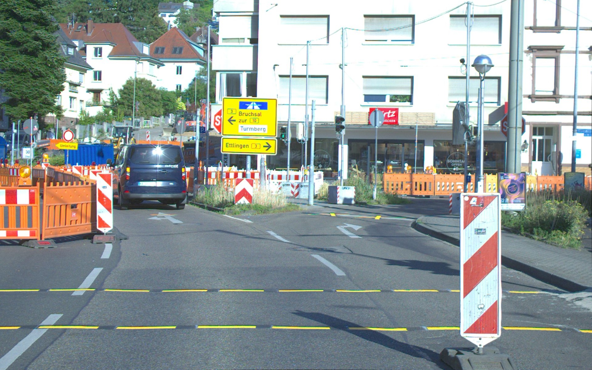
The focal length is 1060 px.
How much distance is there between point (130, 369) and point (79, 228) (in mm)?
11995

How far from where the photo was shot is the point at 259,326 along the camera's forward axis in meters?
9.56

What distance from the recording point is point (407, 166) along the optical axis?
53972mm

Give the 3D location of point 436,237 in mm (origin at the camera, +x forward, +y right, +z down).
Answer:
(21738, 2927, 1155)

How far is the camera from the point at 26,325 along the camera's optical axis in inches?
379

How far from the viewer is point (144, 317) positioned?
10.1 m

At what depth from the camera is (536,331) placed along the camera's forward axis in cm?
952

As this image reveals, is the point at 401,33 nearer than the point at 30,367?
No

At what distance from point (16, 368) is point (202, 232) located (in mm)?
14792

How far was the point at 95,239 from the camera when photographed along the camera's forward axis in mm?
20012

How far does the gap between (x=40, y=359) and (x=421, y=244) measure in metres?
12.5

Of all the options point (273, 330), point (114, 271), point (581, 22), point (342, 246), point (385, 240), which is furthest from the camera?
point (581, 22)

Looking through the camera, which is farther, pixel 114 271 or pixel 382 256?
pixel 382 256

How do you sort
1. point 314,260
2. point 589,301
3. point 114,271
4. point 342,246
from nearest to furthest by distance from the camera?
1. point 589,301
2. point 114,271
3. point 314,260
4. point 342,246

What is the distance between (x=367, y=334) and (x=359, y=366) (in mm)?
1455

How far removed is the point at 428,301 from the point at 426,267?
381cm

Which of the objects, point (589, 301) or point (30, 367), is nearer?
point (30, 367)

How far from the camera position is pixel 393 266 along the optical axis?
1518 centimetres

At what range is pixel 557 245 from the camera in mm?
18708

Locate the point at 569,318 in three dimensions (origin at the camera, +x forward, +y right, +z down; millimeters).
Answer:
(10505, 2737, 1355)

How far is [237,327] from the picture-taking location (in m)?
9.50

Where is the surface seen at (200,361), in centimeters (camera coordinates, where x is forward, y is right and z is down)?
(789, -70, 134)

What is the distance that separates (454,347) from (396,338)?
57 cm
